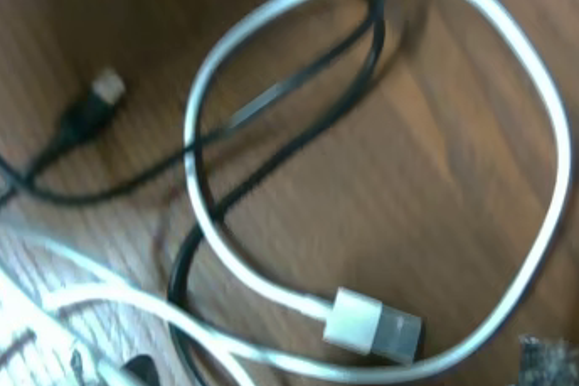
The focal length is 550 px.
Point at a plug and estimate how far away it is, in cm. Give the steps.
Position in the image: (369, 327)
Opposite edges: (330, 313), (417, 344)
Apparent size = √((417 - 330)² + (344 - 313)²) = 92 px
True size ≈ 2.7 cm
Depth = focal length · true size / apparent size = 550 · 2.7 / 92 = 16.1 cm
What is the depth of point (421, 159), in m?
0.17
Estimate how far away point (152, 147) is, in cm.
17.1
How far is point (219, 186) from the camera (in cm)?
16.9
